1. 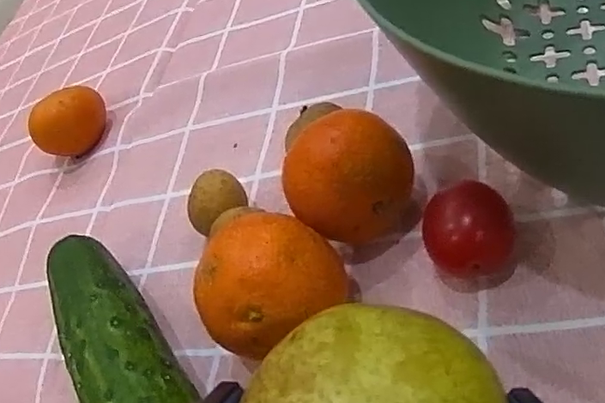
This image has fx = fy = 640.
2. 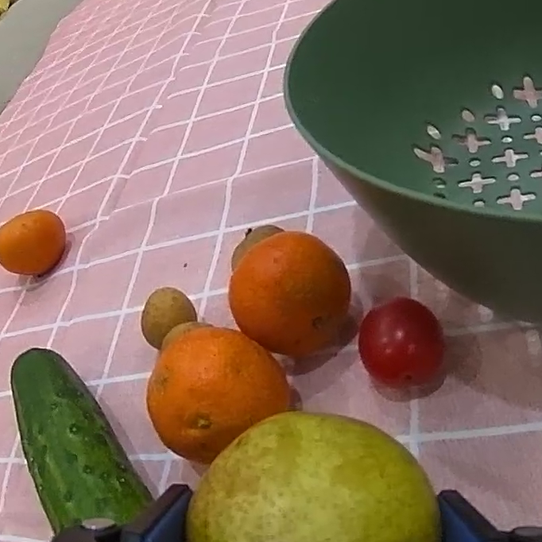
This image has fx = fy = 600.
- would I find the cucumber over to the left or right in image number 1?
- left
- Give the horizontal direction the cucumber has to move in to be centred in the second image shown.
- right
